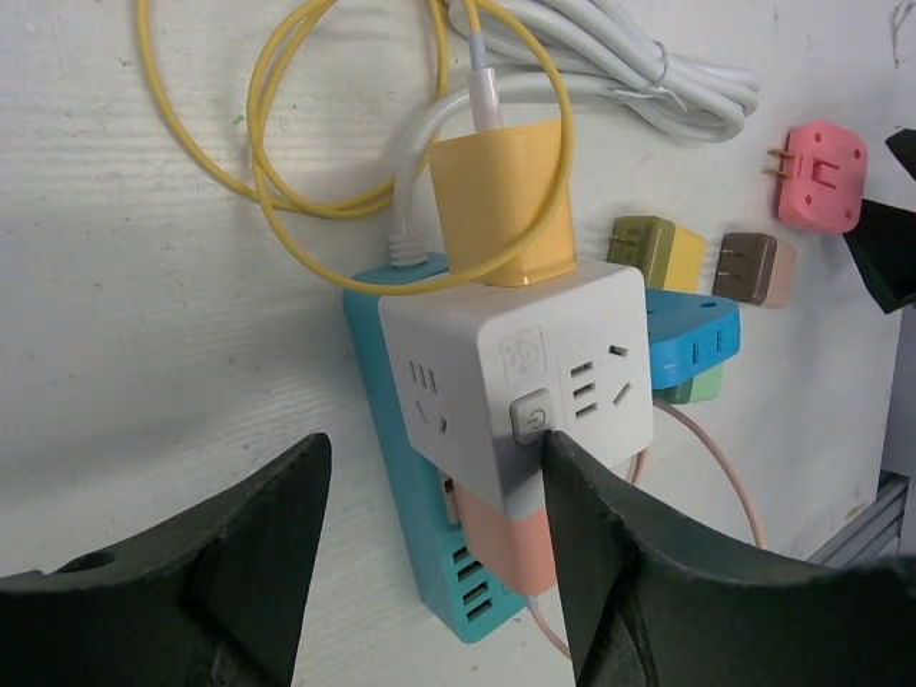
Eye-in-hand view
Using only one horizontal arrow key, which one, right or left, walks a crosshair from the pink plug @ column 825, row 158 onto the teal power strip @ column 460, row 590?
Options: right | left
left

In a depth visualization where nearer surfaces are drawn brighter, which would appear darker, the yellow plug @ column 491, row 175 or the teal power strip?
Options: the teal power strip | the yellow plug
the teal power strip

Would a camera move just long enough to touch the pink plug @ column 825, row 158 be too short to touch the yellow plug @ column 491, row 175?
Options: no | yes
no

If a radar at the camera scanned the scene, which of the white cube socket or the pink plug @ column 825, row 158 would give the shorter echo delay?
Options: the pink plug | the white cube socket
the white cube socket

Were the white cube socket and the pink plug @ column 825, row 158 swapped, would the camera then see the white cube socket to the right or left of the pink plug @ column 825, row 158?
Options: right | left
right

